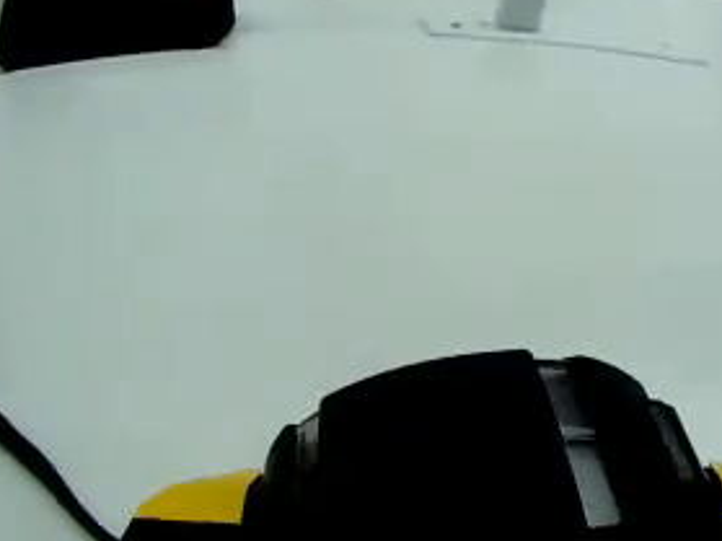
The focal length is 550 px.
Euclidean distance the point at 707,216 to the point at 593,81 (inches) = 7.2
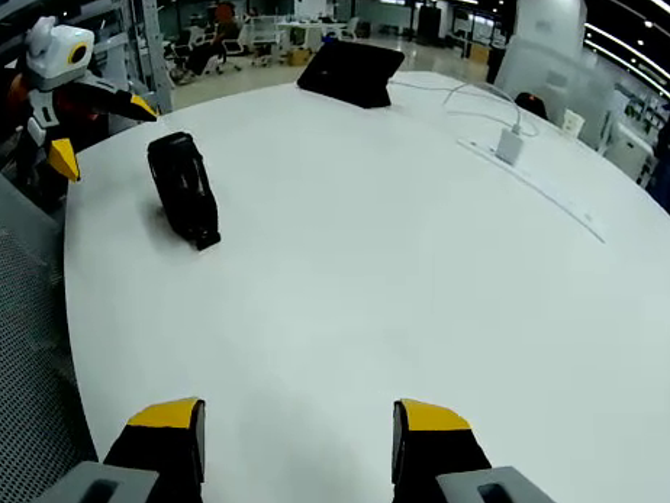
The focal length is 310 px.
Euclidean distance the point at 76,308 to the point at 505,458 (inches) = 13.5
